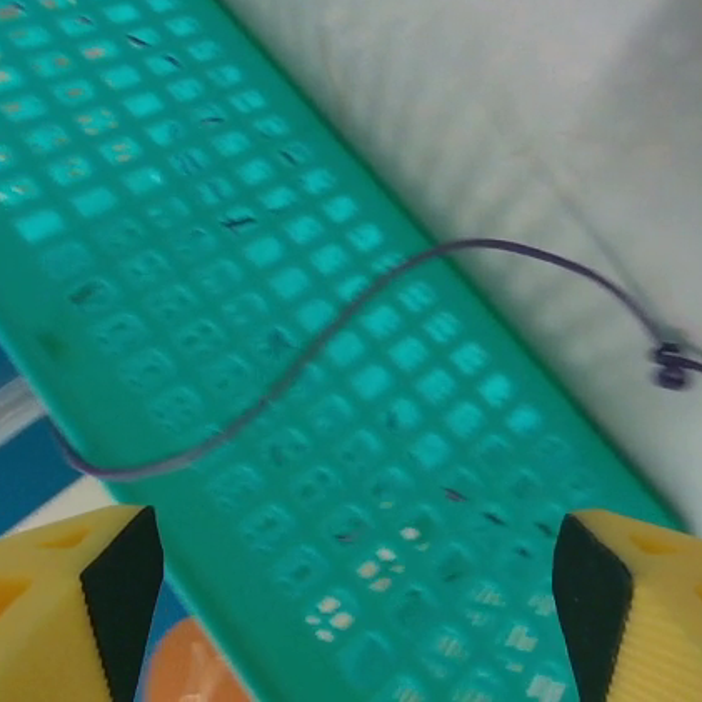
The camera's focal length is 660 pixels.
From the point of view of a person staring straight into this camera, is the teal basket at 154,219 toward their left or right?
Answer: Right.
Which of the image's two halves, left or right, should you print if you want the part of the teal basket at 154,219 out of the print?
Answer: Right.
